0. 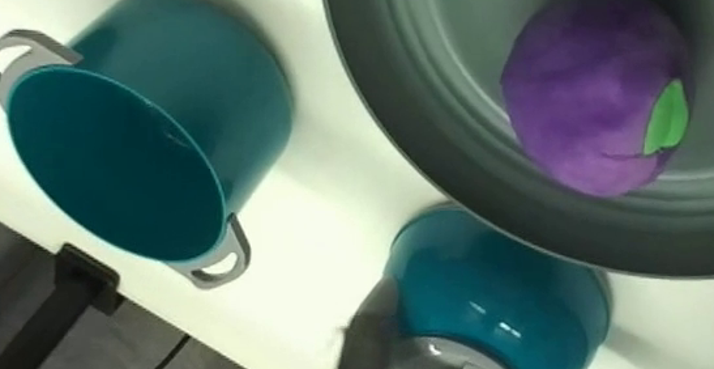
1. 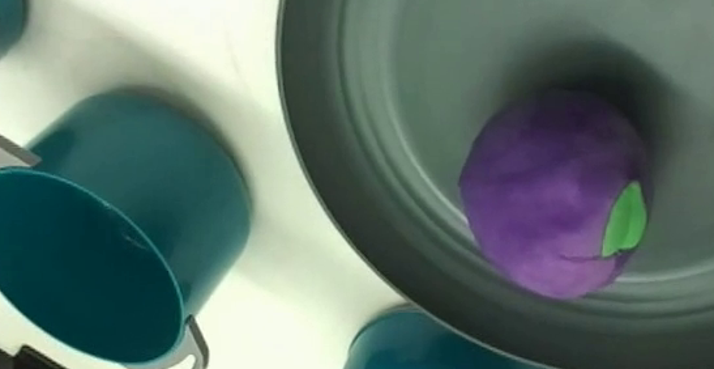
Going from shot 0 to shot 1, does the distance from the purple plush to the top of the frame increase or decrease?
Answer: Increase.
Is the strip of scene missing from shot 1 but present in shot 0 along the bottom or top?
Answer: Bottom.
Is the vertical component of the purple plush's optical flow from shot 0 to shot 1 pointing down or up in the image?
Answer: Down.
